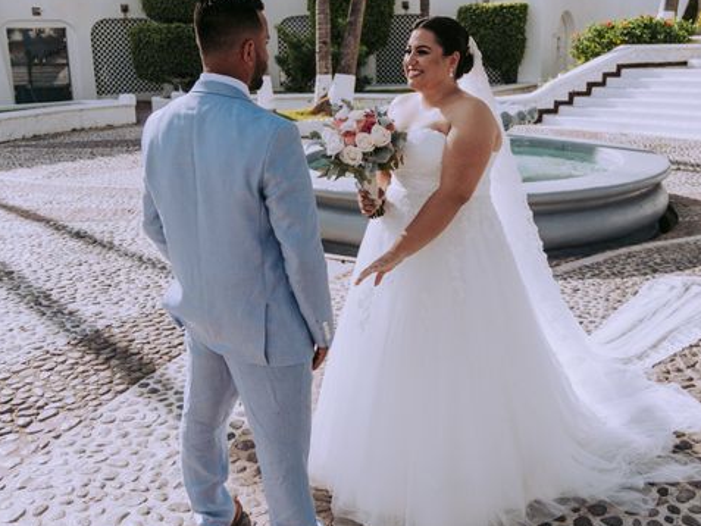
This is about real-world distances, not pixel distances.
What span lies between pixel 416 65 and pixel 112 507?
2222 mm

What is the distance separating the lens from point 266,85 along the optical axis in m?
17.3

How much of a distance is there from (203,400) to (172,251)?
55cm

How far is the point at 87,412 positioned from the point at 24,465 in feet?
1.74

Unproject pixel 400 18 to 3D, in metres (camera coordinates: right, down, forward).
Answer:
(1.73, -8.48, 24.53)

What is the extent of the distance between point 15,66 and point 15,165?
12.4m

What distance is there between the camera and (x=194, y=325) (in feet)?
7.67

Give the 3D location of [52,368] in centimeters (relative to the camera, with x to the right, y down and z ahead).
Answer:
(-185, 65, 461)

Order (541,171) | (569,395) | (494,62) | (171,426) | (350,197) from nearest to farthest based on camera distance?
(569,395)
(171,426)
(350,197)
(541,171)
(494,62)

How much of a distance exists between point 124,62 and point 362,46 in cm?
848

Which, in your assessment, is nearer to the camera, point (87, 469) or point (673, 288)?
point (87, 469)

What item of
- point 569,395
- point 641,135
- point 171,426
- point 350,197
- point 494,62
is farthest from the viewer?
point 494,62

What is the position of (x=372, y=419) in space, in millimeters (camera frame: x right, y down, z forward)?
(89, 615, 2852)

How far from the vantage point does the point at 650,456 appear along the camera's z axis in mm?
3175

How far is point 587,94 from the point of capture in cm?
1597

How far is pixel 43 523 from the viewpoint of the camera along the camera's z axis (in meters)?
3.05

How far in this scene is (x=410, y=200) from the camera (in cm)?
288

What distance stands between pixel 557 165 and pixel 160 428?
7.06m

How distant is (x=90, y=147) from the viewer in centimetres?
1464

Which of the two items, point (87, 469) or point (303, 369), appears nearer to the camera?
point (303, 369)

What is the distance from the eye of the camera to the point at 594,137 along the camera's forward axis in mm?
12988

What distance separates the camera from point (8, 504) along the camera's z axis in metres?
3.21

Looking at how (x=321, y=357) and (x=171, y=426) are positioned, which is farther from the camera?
(x=171, y=426)
